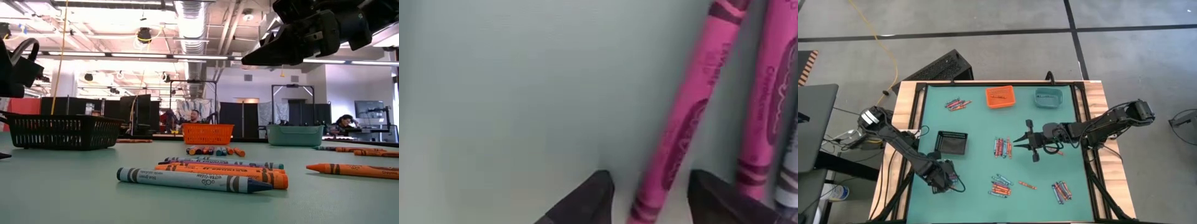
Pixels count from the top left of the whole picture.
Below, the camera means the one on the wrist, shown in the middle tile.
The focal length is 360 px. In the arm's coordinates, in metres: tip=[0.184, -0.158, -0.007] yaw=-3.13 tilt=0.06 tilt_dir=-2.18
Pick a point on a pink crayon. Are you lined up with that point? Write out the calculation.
Pink crayon: pixel (690, 129)
Going straight down, the gripper lands at: (651, 188)
Error right in the picture ≈ 0.009 m
Error up in the picture ≈ 0.022 m
Picture right, in the arm's axes = (cos(yaw), sin(yaw)) = (cos(-3.13), sin(-3.13)) = (-1.000, -0.012)
Picture up, in the arm's axes = (-sin(yaw), cos(yaw)) = (0.012, -1.000)
Move = error right · picture right + error up · picture up = 0.009 · (-1.000, -0.012) + 0.022 · (0.012, -1.000) = (-0.009, -0.022) m
Goal = tip + move = (0.184, -0.158) + (-0.009, -0.022) = (0.175, -0.180) m
Distance to move = √((-0.009)² + (-0.022)²) = 0.024 m
Lined up (within 0.02 m)? 0.024 ≥ 0.02, so no
